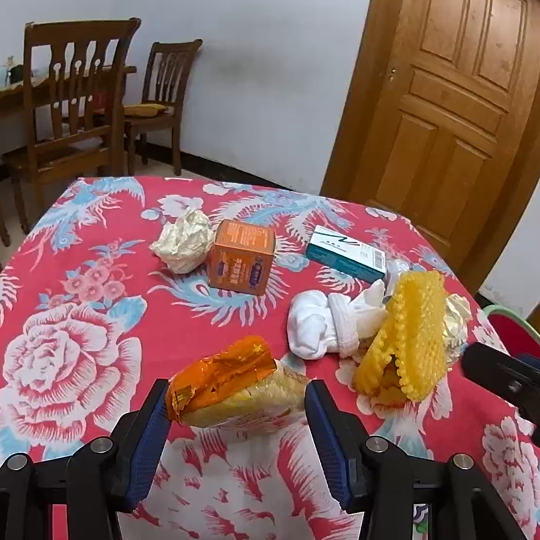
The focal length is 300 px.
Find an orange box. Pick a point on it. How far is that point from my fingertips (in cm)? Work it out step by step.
Where the fingertips would meet: at (241, 387), depth ~ 13.1 cm
Orange box: at (242, 252), depth ~ 23.3 cm
Ahead = object depth - fingertip depth = 23.3 - 13.1 = 10.2 cm
Right of the fingertips ~ 0.0 cm
Down from the fingertips ~ -7.8 cm
Distance = sqrt(ahead**2 + right**2 + down**2) = sqrt(10.2**2 + 0.0**2 + (-7.8)**2) = 12.8 cm
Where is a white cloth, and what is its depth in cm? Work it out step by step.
Pixel: (332, 323)
Edge pixels: (333, 293), (342, 357)
Apparent size = sqrt((342 - 333)**2 + (357 - 293)**2) = 65 px
Physical size ~ 4.8 cm
Distance from the camera = focal length * physical size / apparent size = 300 * 4.8 / 65 = 22.2 cm
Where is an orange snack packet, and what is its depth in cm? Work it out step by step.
Pixel: (209, 380)
Edge pixels: (206, 358), (226, 397)
Apparent size = sqrt((226 - 206)**2 + (397 - 358)**2) = 44 px
Physical size ~ 1.5 cm
Distance from the camera = focal length * physical size / apparent size = 300 * 1.5 / 44 = 10.2 cm
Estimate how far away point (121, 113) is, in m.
1.028
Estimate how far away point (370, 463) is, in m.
0.069
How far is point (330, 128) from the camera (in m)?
1.255
